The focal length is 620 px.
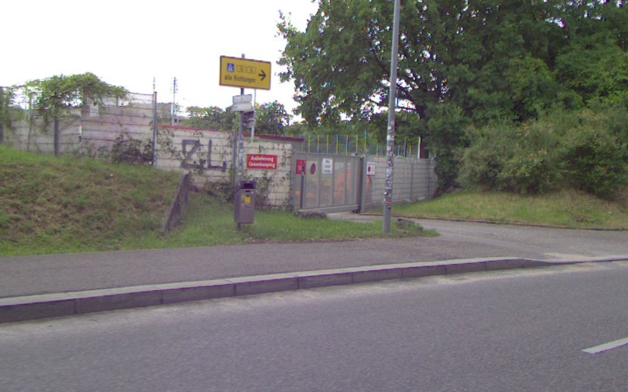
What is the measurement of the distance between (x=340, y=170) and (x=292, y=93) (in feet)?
46.1

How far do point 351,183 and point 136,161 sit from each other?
9.70m

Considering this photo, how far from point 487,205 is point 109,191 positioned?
13.7m

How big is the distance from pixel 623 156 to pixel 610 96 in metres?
3.43

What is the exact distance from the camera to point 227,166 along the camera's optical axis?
665 inches

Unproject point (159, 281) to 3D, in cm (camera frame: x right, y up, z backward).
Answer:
(-182, -98, -711)

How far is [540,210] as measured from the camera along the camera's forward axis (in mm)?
21074

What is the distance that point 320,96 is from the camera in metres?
37.3

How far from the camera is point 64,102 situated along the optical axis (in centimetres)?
1396

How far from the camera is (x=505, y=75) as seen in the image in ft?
94.5

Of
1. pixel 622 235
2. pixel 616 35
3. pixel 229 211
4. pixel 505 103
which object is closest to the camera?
pixel 229 211

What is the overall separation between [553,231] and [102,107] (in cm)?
1191

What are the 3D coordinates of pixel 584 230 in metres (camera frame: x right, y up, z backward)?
(7.30, -0.88, -18.25)

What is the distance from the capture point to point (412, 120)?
2959 cm

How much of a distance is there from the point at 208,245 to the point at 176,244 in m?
0.55

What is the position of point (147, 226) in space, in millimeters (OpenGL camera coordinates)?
(-3292, -592, -11810)

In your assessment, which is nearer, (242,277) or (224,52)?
(242,277)

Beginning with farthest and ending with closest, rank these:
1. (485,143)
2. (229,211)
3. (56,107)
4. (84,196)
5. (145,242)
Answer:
(485,143) > (229,211) > (56,107) > (84,196) > (145,242)

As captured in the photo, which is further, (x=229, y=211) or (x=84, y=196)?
(x=229, y=211)

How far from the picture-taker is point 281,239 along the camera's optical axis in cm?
1183

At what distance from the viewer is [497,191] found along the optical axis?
22.8 meters

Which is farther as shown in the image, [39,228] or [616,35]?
[616,35]

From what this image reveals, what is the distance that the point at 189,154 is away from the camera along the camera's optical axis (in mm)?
15985
